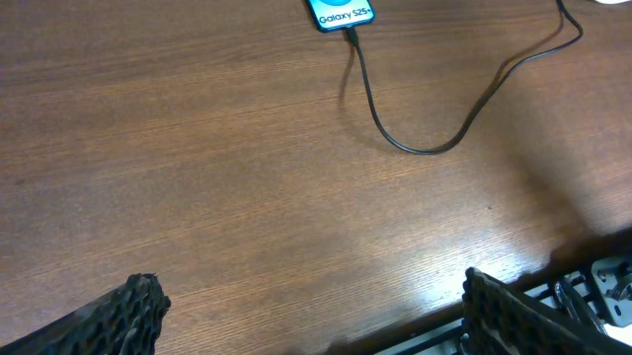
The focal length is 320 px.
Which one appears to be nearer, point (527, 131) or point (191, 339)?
point (191, 339)

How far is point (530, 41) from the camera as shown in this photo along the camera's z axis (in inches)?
17.55

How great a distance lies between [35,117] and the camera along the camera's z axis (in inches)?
11.60

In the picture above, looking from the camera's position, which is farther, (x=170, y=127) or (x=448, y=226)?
(x=448, y=226)

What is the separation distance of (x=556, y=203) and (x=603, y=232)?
0.233 ft

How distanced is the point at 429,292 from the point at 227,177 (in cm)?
23.7

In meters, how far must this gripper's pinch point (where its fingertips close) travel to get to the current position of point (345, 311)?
0.235

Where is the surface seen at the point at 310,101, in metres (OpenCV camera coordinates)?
(-0.007, -0.085, 0.355)

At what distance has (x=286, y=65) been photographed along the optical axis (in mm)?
360

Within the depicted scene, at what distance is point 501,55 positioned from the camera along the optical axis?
0.428 meters

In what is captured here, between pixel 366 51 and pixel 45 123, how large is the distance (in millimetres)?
341

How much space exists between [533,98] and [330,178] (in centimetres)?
30.6

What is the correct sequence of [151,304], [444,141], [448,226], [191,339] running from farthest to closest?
[444,141] → [448,226] → [191,339] → [151,304]

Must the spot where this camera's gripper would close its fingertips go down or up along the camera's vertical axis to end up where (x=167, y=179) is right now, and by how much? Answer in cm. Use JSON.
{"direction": "up", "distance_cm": 3.2}

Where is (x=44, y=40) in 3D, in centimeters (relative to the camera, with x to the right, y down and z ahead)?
(-26.8, -13.5, 31.3)

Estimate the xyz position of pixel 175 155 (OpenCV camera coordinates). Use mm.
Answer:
(-138, -22, 312)

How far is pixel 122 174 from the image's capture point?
0.979 ft

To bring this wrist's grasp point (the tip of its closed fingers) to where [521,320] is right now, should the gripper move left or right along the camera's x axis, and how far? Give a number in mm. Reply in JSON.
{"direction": "right", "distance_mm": 46}

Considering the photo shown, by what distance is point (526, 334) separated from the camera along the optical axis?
0.068 metres

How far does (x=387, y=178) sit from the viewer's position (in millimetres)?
351

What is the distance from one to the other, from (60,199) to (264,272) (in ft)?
0.633

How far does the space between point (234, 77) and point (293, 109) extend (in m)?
0.072

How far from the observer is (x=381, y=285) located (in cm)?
32.2

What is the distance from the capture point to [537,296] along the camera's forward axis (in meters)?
0.341

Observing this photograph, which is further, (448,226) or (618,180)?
(618,180)

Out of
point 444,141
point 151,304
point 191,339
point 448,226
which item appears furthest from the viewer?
point 444,141

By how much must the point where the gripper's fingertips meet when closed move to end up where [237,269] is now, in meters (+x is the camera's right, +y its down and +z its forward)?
(-0.073, 0.052, 0.203)
